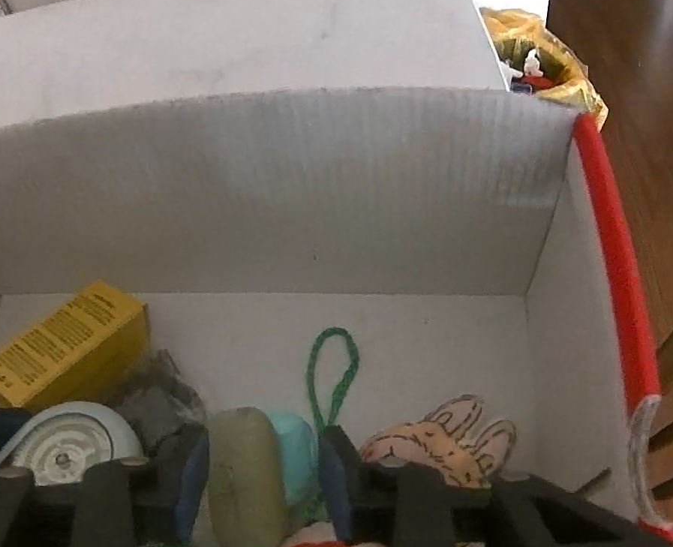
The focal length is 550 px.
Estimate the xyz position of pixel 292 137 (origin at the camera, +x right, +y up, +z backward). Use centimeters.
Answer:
(-1.4, 4.5, -18.1)

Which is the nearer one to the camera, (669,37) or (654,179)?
(654,179)

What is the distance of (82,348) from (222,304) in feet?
0.236

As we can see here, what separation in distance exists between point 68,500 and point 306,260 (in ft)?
0.540

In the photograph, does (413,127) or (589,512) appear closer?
(589,512)

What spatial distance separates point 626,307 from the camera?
0.122 m

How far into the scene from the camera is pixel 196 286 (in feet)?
0.832

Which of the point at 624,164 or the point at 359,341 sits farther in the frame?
the point at 624,164

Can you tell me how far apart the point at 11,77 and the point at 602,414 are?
1.602ft

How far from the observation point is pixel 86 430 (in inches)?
6.68

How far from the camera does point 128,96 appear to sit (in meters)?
0.359

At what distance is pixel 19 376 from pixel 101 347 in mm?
36

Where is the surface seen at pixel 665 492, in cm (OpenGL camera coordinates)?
(32.6, -20.1, -44.2)

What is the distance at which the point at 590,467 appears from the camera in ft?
0.449

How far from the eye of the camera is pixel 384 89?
16.4cm

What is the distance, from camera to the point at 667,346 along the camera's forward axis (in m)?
0.462

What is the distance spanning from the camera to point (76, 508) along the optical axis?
0.071 m

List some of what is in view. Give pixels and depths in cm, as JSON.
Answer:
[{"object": "cardboard box", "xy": [241, 187], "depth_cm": 20.2}, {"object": "table", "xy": [143, 37], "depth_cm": 40.3}, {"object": "soap bar", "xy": [248, 488], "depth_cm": 16.9}, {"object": "rabbit toy", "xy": [436, 443], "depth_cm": 18.1}, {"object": "carton", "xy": [68, 345], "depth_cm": 19.9}]
